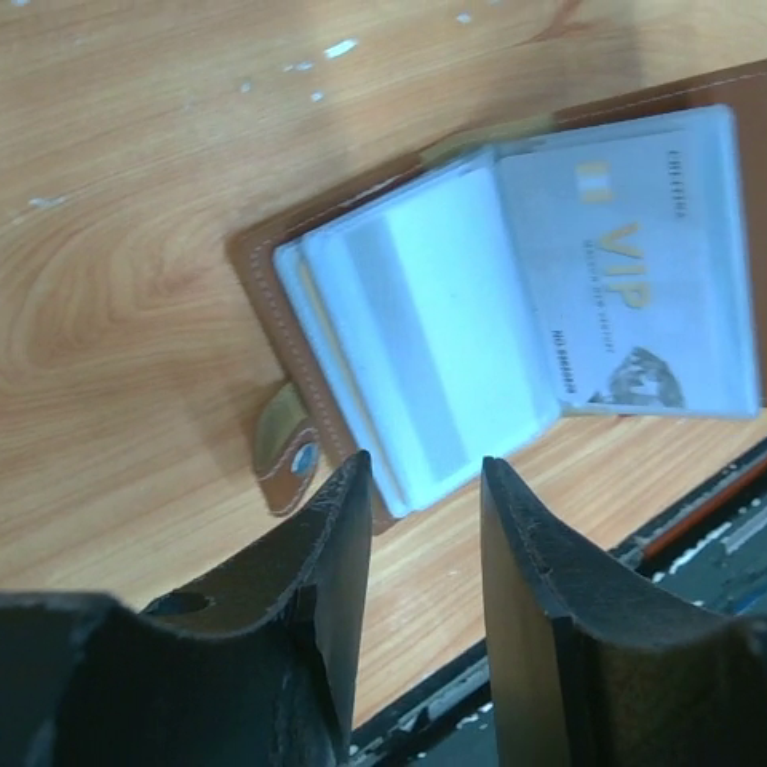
distance from fingertips to the card holder seen at (x=751, y=87)? Reply in plain English. The distance from the fingertips to the card holder seen at (x=751, y=87) is 0.11 metres.
